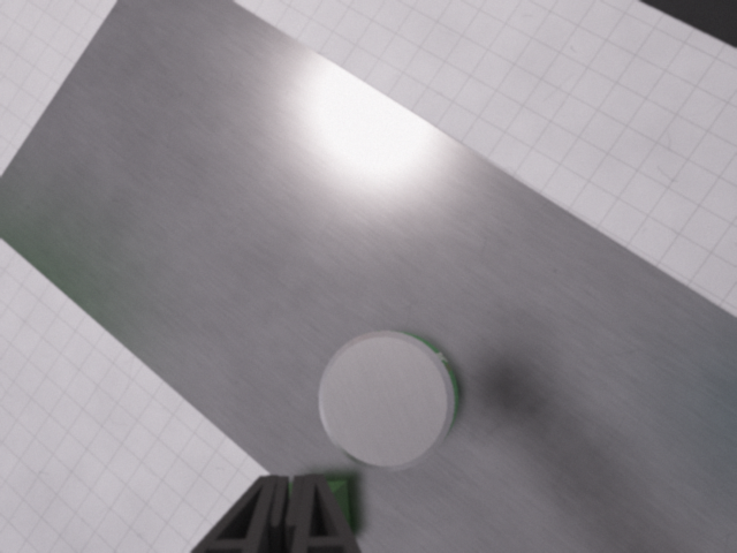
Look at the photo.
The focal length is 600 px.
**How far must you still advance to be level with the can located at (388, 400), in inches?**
9.3 inches.

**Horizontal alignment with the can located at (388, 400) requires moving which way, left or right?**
Right.

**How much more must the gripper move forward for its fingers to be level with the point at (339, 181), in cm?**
32.2 centimetres.

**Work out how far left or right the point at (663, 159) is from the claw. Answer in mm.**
209 millimetres right.

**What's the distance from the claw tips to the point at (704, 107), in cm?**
37.2 centimetres.

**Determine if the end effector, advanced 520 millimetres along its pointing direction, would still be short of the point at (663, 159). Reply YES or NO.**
NO.

